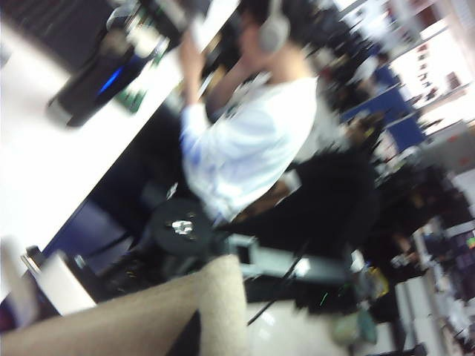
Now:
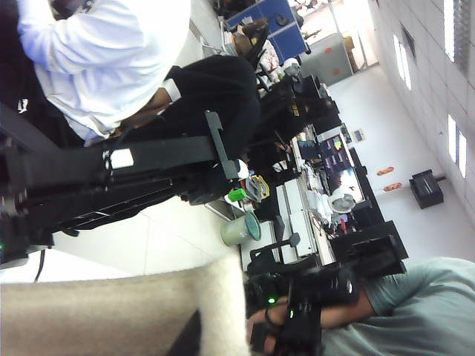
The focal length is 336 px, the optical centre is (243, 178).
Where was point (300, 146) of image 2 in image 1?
[424, 240]
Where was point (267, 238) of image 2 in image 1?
[385, 344]
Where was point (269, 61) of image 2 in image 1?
[384, 151]
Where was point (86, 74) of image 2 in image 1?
[225, 165]
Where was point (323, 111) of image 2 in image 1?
[450, 204]
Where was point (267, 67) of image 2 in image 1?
[383, 157]
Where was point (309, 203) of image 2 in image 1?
[439, 309]
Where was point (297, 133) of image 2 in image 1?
[420, 226]
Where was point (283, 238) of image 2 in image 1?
[405, 347]
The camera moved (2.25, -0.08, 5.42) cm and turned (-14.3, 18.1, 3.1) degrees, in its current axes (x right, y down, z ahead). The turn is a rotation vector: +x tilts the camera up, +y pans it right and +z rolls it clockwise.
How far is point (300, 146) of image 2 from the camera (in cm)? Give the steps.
Same point in image 1: (424, 240)
Lens distortion: small
With the camera's turn undone = (424, 240) rotated by (14.3, -18.1, -3.1) degrees = (303, 147)
Shift in x = 303 − 300 = 3 px, too small to triangulate
Depth by eye ≈ 354.7 cm
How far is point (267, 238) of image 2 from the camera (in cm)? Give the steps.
Same point in image 1: (385, 344)
Lens distortion: small
With the camera's turn undone = (385, 344) rotated by (14.3, -18.1, -3.1) degrees = (270, 237)
Shift in x = 270 − 267 = 3 px, too small to triangulate
Depth by eye ≈ 285.8 cm
